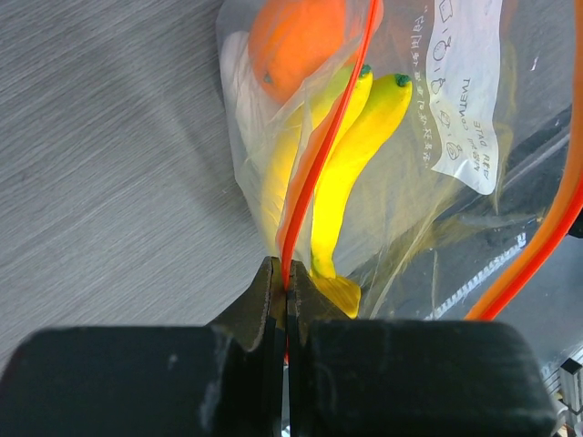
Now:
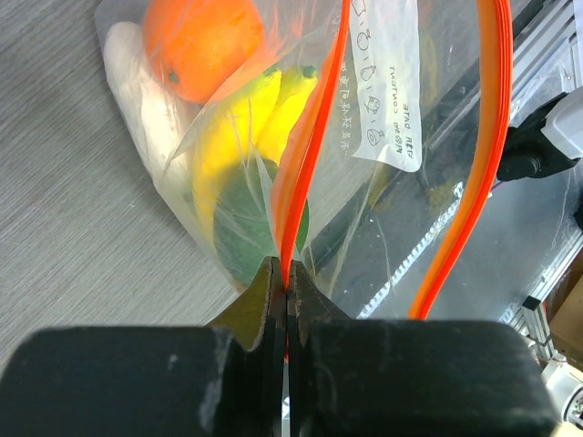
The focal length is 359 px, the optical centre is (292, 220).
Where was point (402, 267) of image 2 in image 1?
[449, 300]
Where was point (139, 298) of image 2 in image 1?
[208, 279]
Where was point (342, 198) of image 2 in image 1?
[408, 222]
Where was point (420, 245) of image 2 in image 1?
[471, 282]
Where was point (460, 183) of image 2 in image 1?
[523, 232]
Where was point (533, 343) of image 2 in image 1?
[565, 409]
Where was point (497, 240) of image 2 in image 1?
[548, 294]
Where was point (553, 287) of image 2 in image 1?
out of view
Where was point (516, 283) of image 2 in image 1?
[559, 342]
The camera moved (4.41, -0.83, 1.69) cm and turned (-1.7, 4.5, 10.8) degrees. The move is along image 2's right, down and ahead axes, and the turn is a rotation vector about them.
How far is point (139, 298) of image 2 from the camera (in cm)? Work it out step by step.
In image 1: (208, 279)
Lens distortion: small
With the camera's turn undone = (208, 279) rotated by (1.7, -4.5, -10.8) degrees = (190, 287)
Disparity in x = 190 - 139 = 51 px
Pixels from centre = 190 - 292 = -102 px
Depth = (focal length * move right - pixels from centre * move ahead) / disparity = (359 * 4.41 - (-102) * 1.69) / 51 = (1583.19 - (-172.38)) / 51 = 1755.57 / 51 = 34.4 cm
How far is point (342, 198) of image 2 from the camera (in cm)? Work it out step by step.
In image 1: (408, 222)
Lens distortion: small
With the camera's turn undone = (408, 222) rotated by (1.7, -4.5, -10.8) degrees = (375, 193)
Disparity in x = 375 - 342 = 33 px
Pixels from centre = 375 - 292 = 83 px
Depth = (focal length * move right - pixels from centre * move ahead) / disparity = (359 * 4.41 - 83 * 1.69) / 33 = (1583.19 - 140.27) / 33 = 1442.92 / 33 = 43.7 cm
